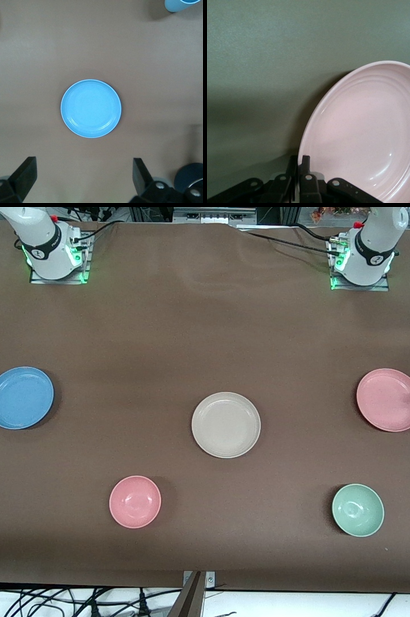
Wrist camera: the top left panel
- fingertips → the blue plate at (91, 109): 39.4 cm
